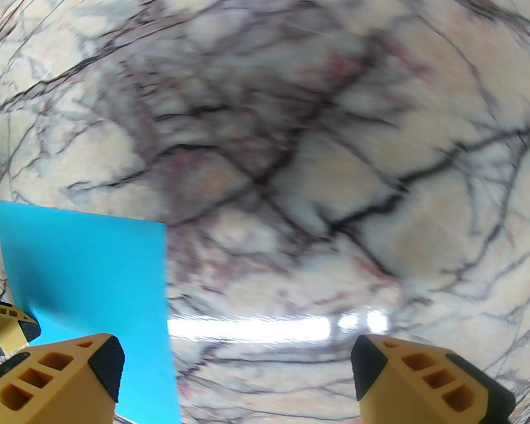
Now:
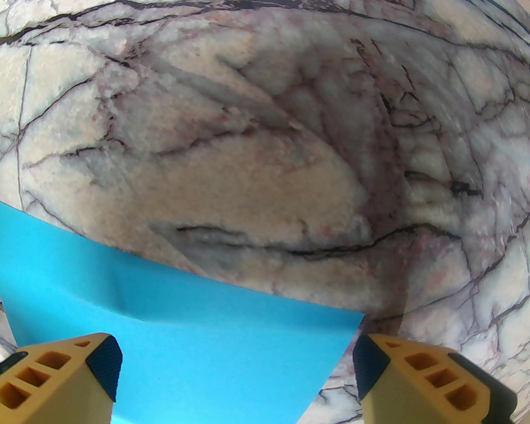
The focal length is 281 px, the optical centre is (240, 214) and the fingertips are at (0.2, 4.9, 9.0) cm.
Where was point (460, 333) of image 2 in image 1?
[277, 240]
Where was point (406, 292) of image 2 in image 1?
[185, 199]
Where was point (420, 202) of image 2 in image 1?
[169, 132]
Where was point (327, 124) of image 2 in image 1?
[113, 112]
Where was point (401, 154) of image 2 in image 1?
[150, 109]
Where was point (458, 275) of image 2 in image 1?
[230, 177]
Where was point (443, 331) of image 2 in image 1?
[250, 237]
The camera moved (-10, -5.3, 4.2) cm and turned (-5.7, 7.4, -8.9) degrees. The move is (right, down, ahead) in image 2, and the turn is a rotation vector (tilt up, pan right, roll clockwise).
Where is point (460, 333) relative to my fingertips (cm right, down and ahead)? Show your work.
In image 1: (277, 240)
Lens distortion: too large to triangulate
Estimated depth ≈ 8.4 cm
Right of the camera ≈ 9.9 cm
Down from the camera ≈ 5.4 cm
From the fingertips = (right, down, depth) - fingertips = (9.9, 5.4, 8.4) - (0.2, 4.9, 9.0) = (9.7, 0.5, -0.6) cm
If I closed now, would that point be between the fingertips? no
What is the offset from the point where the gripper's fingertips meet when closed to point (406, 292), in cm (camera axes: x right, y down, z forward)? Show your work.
In image 1: (185, 199)
Lens distortion: too large to triangulate
Estimated depth ≈ 8.4 cm
Right of the camera ≈ 6.0 cm
Down from the camera ≈ 2.8 cm
From the fingertips = (right, down, depth) - fingertips = (6.0, 2.8, 8.4) - (0.2, 4.9, 9.0) = (5.8, -2.1, -0.6) cm
If I closed now, would that point be between the fingertips? no
